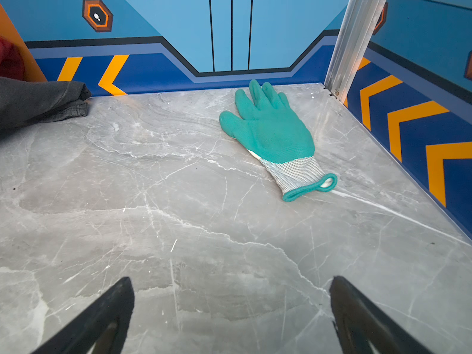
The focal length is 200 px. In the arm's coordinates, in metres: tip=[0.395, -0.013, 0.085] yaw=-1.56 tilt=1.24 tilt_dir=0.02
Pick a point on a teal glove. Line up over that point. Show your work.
Teal glove: at (272, 132)
Where the gripper would land: (230, 321)
Offset right in the picture ≈ 0.055 m
Offset up in the picture ≈ 0.189 m
Picture right, in the arm's axes = (cos(yaw), sin(yaw)) = (cos(-1.56), sin(-1.56)) = (0.011, -1.000)
Picture up, in the arm's axes = (-sin(yaw), cos(yaw)) = (1.000, 0.011)
Move = offset right · picture right + offset up · picture up = 0.055 · (0.011, -1.000) + 0.189 · (1.000, 0.011) = (0.190, -0.053) m
Goal = tip + move = (0.395, -0.013) + (0.190, -0.053) = (0.585, -0.066) m
Distance to move = √(0.190² + (-0.053)²) = 0.197 m
Already lined up (within 0.02 m)? 0.197 ≥ 0.02, so no
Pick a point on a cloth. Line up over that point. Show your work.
Cloth: at (15, 104)
Where the gripper would land: (230, 321)
Offset right in the picture ≈ -0.287 m
Offset up in the picture ≈ 0.218 m
Picture right, in the arm's axes = (cos(yaw), sin(yaw)) = (cos(-1.56), sin(-1.56)) = (0.011, -1.000)
Picture up, in the arm's axes = (-sin(yaw), cos(yaw)) = (1.000, 0.011)
Move = offset right · picture right + offset up · picture up = -0.287 · (0.011, -1.000) + 0.218 · (1.000, 0.011) = (0.215, 0.289) m
Goal = tip + move = (0.395, -0.013) + (0.215, 0.289) = (0.610, 0.276) m
Distance to move = √(0.215² + 0.289²) = 0.360 m
Already lined up (within 0.02 m)? 0.360 ≥ 0.02, so no
